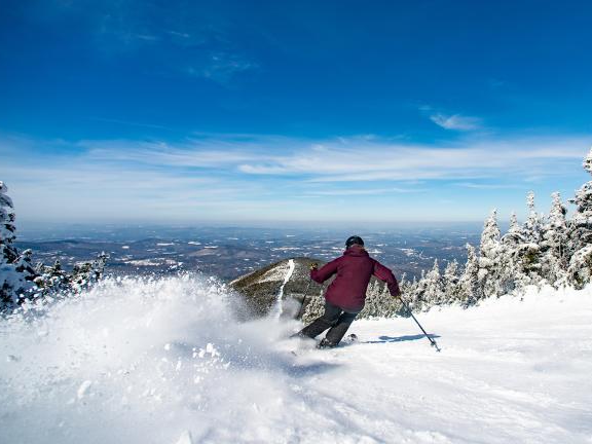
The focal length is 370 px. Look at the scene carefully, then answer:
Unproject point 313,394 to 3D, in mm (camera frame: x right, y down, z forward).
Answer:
(219, 2073, 4420)

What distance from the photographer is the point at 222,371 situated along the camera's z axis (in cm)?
472

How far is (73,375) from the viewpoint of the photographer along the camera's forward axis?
4112 mm

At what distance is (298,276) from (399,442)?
42.4 m

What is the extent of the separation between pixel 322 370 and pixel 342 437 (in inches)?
103

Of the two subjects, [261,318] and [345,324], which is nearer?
[345,324]

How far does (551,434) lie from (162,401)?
3.79 metres

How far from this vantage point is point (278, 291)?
135 ft

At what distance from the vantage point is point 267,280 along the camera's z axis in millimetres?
44889

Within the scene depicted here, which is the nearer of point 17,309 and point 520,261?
point 17,309

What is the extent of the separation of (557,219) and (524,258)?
16.2ft

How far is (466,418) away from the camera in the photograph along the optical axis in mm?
3936

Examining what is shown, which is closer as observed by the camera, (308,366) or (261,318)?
(308,366)

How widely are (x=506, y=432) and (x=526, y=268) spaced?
3883 cm

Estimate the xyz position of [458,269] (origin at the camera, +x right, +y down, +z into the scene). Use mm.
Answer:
(31105, 9152, 69162)

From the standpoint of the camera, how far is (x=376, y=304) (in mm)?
77203

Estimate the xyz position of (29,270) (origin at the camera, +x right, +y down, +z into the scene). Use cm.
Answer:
(-1107, 204, 1567)

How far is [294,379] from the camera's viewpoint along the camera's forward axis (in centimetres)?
503

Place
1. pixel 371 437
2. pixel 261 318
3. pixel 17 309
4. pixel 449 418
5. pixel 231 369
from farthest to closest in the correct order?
1. pixel 261 318
2. pixel 17 309
3. pixel 231 369
4. pixel 449 418
5. pixel 371 437

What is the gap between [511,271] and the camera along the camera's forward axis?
35.0 meters

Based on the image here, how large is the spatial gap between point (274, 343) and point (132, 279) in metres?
4.64

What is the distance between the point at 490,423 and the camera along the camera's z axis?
378cm

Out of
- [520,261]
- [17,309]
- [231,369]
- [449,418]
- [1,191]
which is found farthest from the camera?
[520,261]
